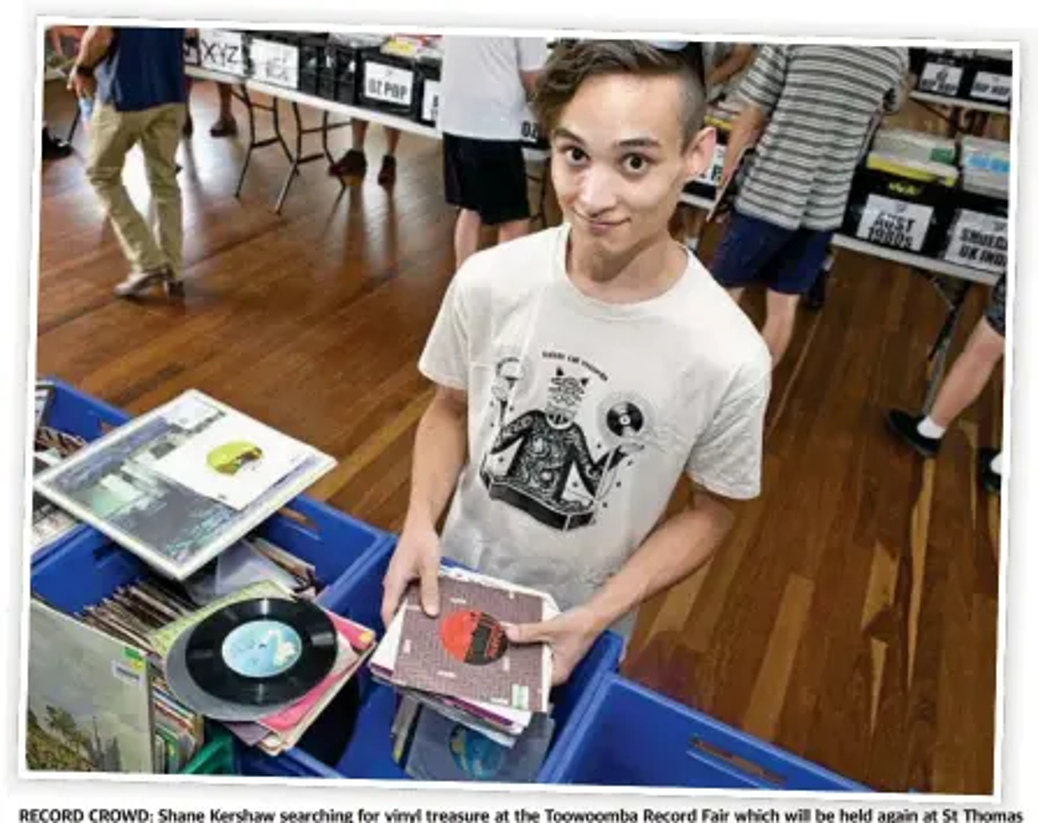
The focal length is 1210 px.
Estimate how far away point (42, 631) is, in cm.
130.8
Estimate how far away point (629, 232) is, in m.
1.338
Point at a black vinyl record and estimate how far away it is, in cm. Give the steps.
Location: (262, 650)
Endpoints: (186, 661), (337, 641)
Apparent size = √((337 - 186)² + (661 - 641)²) = 152 px
Real size ≈ 17.3 cm
Distance from the camera = focal length × real size / apparent size = 1210 × 17.3 / 152 = 137.7 cm
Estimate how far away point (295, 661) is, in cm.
136.8
